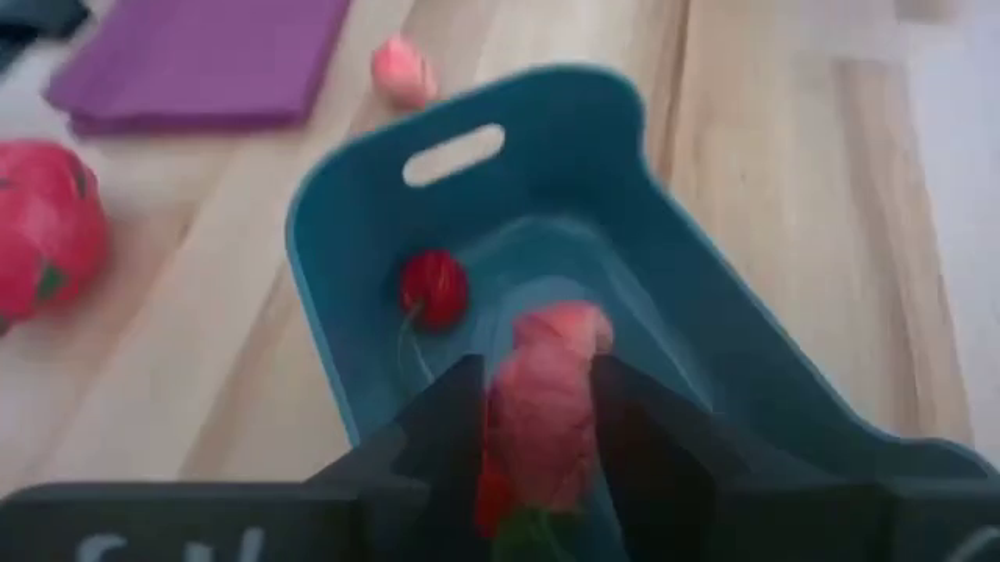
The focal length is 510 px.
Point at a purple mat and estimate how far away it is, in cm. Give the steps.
Location: (205, 58)
Endpoints: (64, 67), (324, 67)
Size in the image = 324 - 64 = 260 px
Physical size: about 12.1 cm
Distance = focal length * physical size / size in the image = 510 * 12.1 / 260 = 23.7 cm
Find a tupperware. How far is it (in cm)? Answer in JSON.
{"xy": [363, 267], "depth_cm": 15.5}
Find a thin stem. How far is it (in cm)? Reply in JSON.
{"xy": [408, 320], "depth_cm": 16.9}
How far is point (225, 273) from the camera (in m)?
0.20
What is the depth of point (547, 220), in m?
0.19
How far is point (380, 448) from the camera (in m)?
0.07
